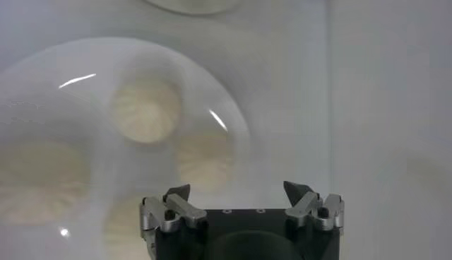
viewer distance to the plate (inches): 9.0
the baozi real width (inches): 3.1
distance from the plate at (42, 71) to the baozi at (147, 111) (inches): 4.2
